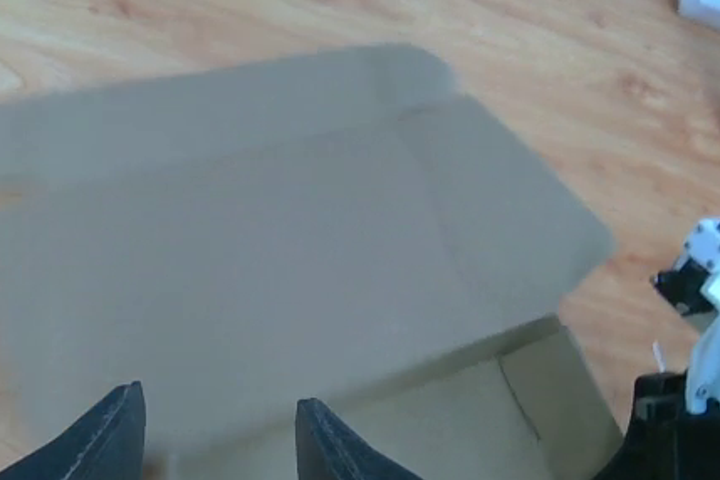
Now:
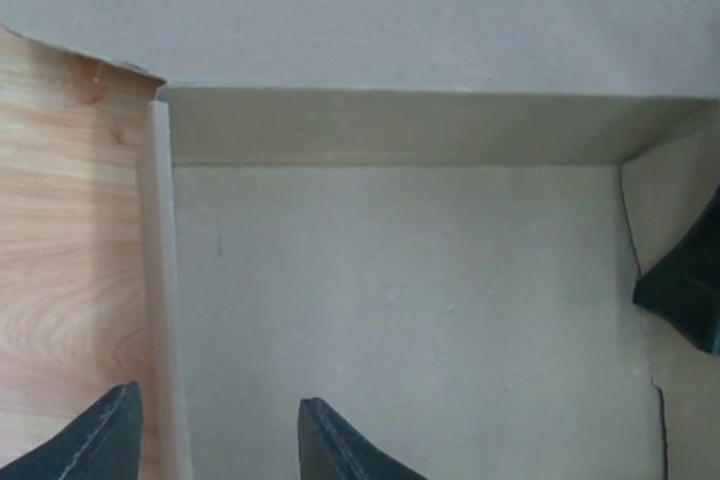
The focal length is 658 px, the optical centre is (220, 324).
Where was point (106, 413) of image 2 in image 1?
on the gripper
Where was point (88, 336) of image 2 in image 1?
hidden
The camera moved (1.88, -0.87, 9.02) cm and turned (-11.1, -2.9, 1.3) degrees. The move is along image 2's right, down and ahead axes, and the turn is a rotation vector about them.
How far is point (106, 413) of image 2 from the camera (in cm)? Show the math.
In image 1: it moves with the camera, so can't triangulate
Depth ≈ 12.7 cm
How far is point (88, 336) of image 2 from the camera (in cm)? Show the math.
In image 1: hidden, so can't triangulate
Depth ≈ 27.0 cm
